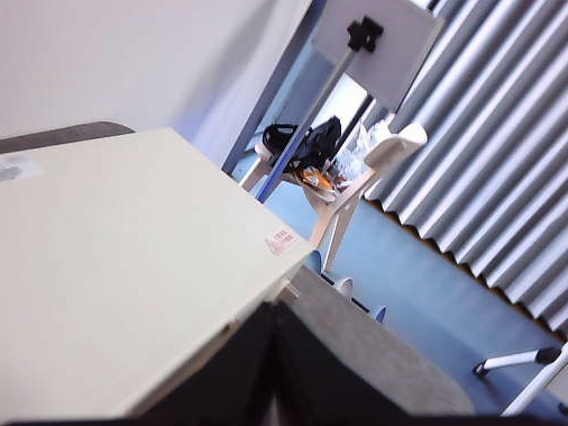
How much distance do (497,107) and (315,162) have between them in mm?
1233

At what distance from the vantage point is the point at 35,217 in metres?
0.34

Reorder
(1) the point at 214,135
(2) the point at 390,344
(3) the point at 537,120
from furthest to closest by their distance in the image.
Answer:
(3) the point at 537,120
(1) the point at 214,135
(2) the point at 390,344

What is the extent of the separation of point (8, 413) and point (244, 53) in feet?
3.44

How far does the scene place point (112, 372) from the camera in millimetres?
279

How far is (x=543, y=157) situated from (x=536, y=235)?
1.455 feet

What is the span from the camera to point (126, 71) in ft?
2.74

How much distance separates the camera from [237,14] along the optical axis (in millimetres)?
1021

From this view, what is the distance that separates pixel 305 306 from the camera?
0.78 metres

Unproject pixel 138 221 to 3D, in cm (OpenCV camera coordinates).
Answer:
(-11.2, 0.7, 39.1)

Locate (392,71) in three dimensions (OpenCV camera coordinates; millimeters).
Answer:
(230, -301, 1095)

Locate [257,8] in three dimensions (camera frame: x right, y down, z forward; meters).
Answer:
(-0.056, -0.431, 1.078)

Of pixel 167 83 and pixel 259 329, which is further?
pixel 167 83

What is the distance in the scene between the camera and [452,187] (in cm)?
292.1

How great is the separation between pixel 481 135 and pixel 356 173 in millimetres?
1164

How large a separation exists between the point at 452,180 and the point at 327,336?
2.37 metres

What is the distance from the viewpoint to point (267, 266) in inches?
17.16

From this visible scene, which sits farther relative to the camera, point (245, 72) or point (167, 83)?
point (245, 72)

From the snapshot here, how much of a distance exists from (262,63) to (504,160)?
6.223ft

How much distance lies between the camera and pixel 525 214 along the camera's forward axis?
2.82 m

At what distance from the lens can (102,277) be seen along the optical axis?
32.8 centimetres

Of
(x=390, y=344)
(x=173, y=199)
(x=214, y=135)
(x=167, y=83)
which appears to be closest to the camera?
(x=173, y=199)

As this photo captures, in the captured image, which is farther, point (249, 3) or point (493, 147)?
point (493, 147)
